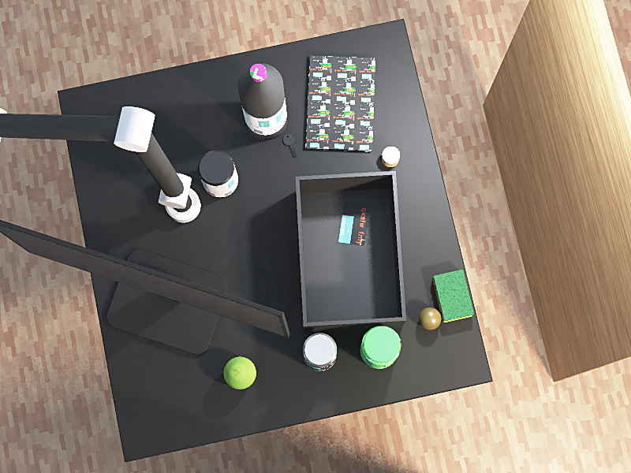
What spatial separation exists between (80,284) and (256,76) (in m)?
1.307

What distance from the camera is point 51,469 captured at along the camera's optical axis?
311.5cm

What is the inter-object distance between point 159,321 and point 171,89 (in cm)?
49.8

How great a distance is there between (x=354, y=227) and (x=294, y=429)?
3.119 feet

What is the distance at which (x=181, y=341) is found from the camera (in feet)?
7.604

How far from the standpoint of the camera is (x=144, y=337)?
2.320 m

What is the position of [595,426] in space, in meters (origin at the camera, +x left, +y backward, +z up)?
(-0.769, -3.125, -0.520)

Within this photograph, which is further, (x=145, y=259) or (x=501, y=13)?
(x=501, y=13)

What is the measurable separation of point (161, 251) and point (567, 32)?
3.094 feet

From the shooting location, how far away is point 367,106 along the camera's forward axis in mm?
2408

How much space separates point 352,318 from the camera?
7.647ft

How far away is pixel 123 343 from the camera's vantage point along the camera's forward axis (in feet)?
7.638

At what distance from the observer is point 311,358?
219.7 centimetres

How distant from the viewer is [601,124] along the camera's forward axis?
2213mm

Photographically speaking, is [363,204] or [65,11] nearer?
[363,204]

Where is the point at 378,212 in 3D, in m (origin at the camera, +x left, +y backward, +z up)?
(-0.131, -2.373, 0.050)
